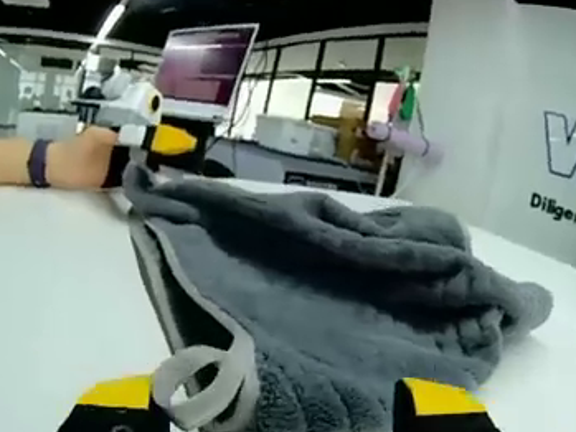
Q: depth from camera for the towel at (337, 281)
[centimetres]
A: 23.7 centimetres
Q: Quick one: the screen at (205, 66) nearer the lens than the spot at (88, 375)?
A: no
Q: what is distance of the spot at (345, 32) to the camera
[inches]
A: 162.4 inches
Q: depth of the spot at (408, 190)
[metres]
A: 2.759 metres
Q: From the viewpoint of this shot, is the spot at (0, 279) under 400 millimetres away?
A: yes
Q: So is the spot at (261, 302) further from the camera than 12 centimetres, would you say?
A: yes
